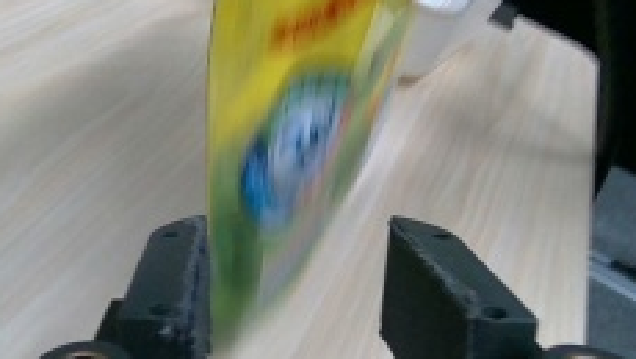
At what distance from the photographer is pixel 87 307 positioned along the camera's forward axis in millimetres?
187

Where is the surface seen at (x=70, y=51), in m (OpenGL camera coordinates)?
(-0.120, 0.063, -0.285)

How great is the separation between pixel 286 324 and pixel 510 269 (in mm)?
121

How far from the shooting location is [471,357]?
7.6 centimetres

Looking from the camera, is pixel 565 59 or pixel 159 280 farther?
pixel 565 59

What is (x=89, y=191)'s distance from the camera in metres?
0.22

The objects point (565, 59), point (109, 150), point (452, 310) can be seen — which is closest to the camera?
point (452, 310)

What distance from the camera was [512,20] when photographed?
50.1 cm

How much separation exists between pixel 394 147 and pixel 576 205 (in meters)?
0.11

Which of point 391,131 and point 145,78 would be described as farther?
point 391,131

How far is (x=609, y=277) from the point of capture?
1365mm

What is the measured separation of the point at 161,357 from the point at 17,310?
0.13 meters

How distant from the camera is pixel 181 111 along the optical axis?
280 mm

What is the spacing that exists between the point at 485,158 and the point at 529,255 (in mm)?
69

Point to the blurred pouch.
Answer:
(311,92)

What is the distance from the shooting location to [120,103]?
269 mm

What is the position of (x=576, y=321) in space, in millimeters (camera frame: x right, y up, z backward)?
(112, -63, -271)

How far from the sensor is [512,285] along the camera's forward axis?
10.80 inches
